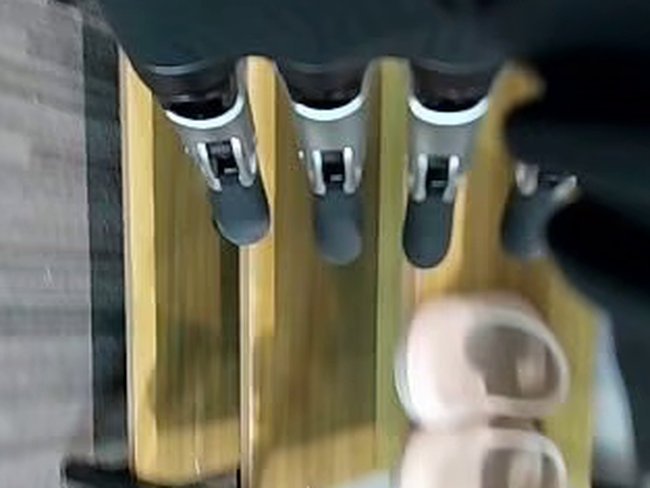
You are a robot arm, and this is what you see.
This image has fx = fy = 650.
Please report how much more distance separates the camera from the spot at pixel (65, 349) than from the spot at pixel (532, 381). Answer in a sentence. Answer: The depth offset of the spot at pixel (65, 349) relative to the spot at pixel (532, 381) is 23.4 cm.
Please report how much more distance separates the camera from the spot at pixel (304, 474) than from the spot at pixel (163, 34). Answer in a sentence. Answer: The depth offset of the spot at pixel (304, 474) relative to the spot at pixel (163, 34) is 55.6 cm.
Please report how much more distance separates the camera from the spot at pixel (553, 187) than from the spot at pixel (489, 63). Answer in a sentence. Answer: The depth offset of the spot at pixel (553, 187) relative to the spot at pixel (489, 63) is 2.7 cm.
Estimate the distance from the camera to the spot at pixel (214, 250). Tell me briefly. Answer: The depth of the spot at pixel (214, 250) is 82.6 cm.
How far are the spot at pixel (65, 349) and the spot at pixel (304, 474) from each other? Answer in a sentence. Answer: Measured in 3D, the distance from the spot at pixel (65, 349) to the spot at pixel (304, 474) is 32.0 cm.
